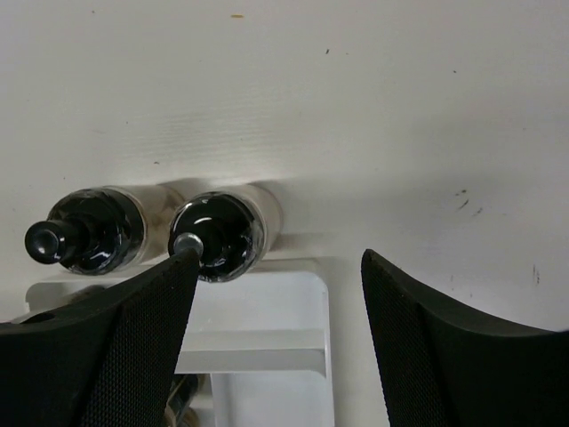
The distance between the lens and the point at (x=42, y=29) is 12.9 in.
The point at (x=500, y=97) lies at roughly 11.6 in from the camera.
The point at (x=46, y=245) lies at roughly 7.6 in from the camera.
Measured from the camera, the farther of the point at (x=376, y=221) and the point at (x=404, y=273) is the point at (x=376, y=221).
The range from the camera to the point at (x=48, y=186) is 13.4 in.
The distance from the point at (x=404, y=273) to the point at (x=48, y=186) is 14.2 in.
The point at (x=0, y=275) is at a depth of 13.9 in.
